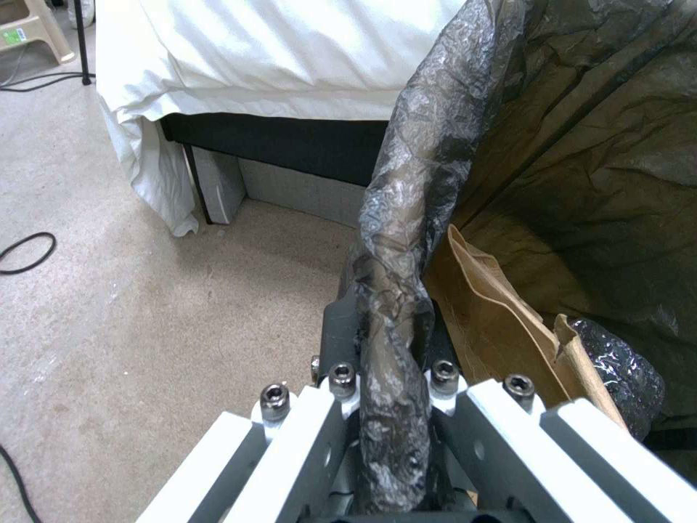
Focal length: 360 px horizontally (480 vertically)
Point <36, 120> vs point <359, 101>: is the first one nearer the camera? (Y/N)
N
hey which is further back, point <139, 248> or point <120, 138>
Point <139, 248>
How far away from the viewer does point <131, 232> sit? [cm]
89.3 centimetres
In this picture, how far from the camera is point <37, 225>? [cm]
91.4 centimetres
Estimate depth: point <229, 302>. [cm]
75.7 centimetres
